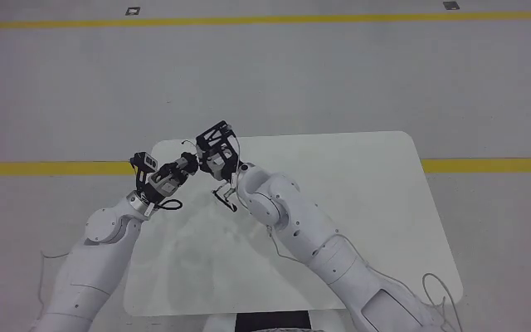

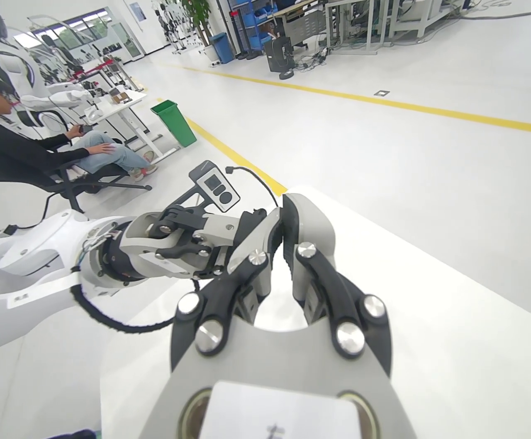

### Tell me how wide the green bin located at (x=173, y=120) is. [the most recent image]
0.7 feet

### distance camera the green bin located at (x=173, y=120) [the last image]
6.9 feet

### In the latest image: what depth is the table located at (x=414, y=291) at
1.0 feet

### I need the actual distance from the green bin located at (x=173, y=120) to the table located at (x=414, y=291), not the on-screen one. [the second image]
8.4 feet

